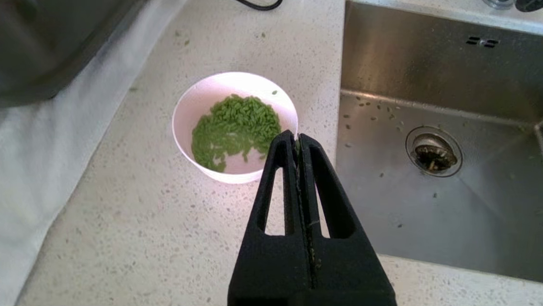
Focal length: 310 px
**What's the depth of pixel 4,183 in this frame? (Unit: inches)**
11.4 in

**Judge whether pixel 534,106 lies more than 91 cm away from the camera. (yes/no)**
no

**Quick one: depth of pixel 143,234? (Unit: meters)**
0.285 m

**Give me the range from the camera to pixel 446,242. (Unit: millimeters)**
537 mm

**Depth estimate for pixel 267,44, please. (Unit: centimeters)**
41.7 cm

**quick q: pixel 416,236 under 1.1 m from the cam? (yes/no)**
yes

